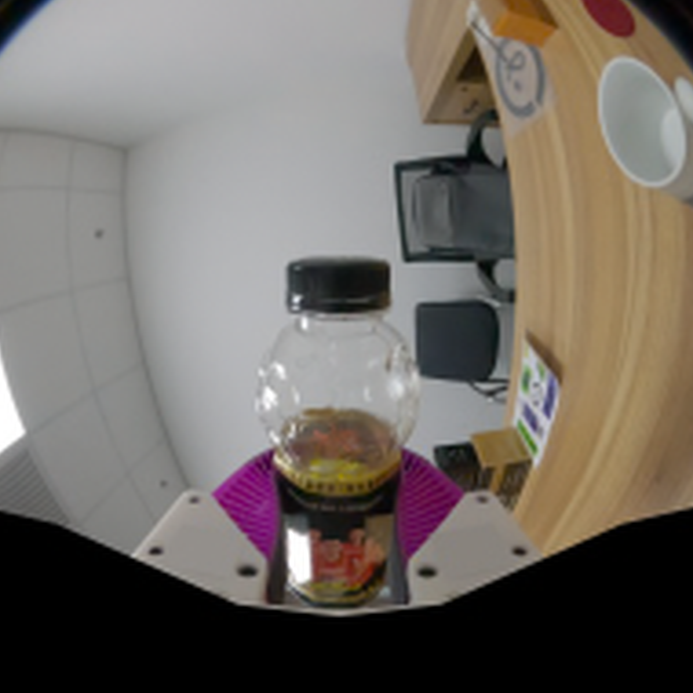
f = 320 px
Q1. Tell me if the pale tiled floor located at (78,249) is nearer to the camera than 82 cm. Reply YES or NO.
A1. NO

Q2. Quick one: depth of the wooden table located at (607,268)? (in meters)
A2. 0.243 m

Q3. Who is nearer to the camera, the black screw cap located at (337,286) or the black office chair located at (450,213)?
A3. the black screw cap

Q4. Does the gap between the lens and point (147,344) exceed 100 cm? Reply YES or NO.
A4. YES

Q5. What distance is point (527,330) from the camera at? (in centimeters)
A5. 48.5 cm

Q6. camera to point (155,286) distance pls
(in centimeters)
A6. 176.2 cm

